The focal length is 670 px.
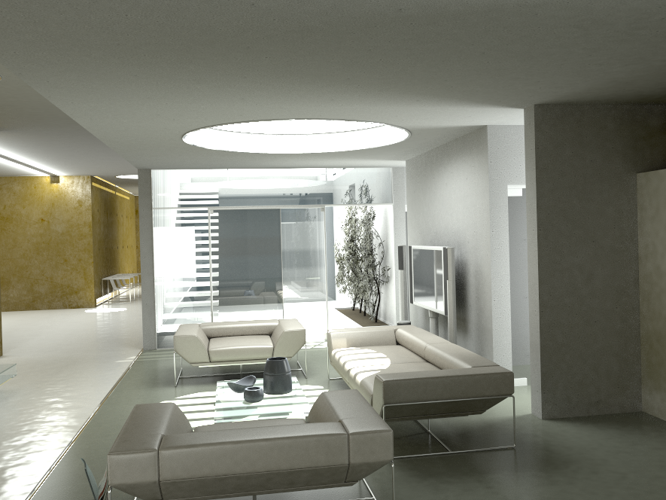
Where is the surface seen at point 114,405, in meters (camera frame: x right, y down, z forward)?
(-2.18, 1.55, 6.72)

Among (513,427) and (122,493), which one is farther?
(513,427)

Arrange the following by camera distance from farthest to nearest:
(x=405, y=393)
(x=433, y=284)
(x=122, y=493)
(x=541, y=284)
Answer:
(x=433, y=284) > (x=541, y=284) > (x=405, y=393) > (x=122, y=493)

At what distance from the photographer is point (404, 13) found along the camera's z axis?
3.24 meters

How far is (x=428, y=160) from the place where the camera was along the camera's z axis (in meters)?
8.68

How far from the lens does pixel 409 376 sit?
4.92 meters

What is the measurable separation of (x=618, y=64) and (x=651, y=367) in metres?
2.76

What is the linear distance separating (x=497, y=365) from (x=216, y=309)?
5830mm

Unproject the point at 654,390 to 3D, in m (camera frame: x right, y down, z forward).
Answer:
(2.75, 1.20, 5.67)

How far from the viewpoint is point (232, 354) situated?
7523 mm

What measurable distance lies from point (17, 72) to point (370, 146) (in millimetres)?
4636

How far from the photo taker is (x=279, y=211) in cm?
1031

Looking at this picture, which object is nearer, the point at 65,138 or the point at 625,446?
the point at 625,446

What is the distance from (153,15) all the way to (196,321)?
742cm

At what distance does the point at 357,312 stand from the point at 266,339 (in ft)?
17.0

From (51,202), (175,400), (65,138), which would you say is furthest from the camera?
(51,202)

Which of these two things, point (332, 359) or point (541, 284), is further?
point (332, 359)

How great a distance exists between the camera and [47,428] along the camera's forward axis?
5955 millimetres

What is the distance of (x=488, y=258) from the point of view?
22.2ft

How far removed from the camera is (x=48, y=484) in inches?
180

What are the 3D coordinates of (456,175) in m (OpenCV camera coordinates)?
(1.42, -0.86, 7.63)

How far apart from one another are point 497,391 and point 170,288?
6.35 m

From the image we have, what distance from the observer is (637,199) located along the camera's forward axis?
228 inches
